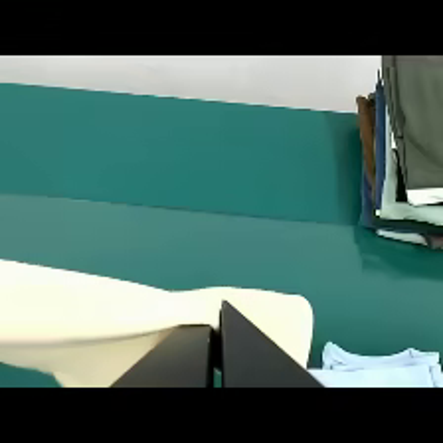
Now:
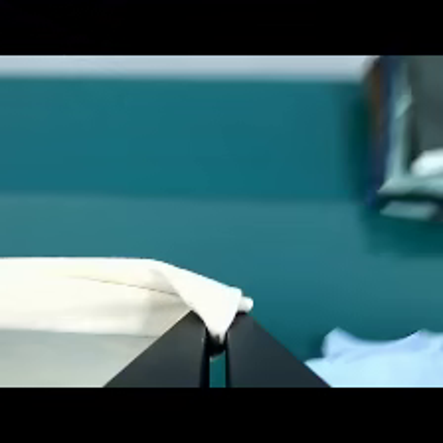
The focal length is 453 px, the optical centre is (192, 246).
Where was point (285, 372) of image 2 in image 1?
on the gripper
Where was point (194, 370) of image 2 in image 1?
on the gripper
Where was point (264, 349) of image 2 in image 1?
on the gripper
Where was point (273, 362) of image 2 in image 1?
on the gripper
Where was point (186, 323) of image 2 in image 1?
on the gripper
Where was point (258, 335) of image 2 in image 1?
on the gripper
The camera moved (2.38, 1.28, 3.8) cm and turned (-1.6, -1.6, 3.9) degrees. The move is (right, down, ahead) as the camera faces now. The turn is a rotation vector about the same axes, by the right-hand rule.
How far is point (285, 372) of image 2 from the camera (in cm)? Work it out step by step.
In image 1: it moves with the camera, so can't triangulate
Depth by eye ≈ 11.3 cm
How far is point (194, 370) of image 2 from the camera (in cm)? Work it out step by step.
In image 1: it moves with the camera, so can't triangulate
Depth by eye ≈ 11.5 cm
